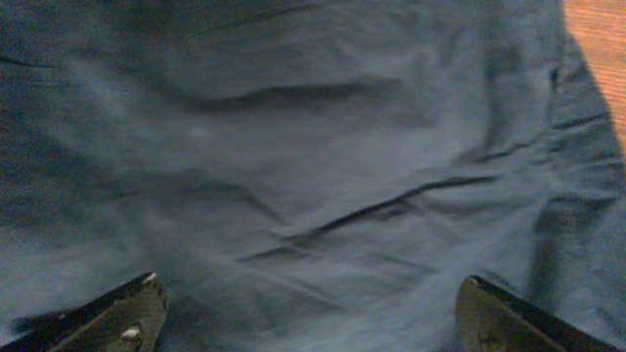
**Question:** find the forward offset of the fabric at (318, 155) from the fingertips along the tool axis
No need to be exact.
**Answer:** 14 cm.

